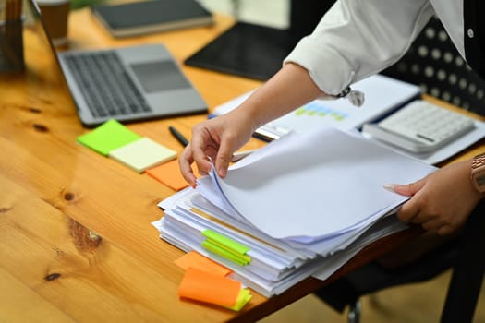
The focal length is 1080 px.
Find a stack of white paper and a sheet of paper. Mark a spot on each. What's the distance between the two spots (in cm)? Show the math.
Stack of white paper: pixel (292, 207), depth: about 139.6 cm
Sheet of paper: pixel (318, 184), depth: about 145.1 cm
Difference across the image: about 4.7 cm
Depth difference = 145.1 - 139.6 = 5.5 cm
Distance = sqrt(difference across the image^2 + depth difference^2) = sqrt(4.7^2 + 5.5^2) = 7.2 cm
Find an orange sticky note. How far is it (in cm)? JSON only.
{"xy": [209, 288], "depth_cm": 131.4}
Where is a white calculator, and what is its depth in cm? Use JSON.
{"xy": [420, 126], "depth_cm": 164.6}
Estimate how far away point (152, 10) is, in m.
2.110
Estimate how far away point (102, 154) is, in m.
1.609
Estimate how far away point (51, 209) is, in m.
1.471
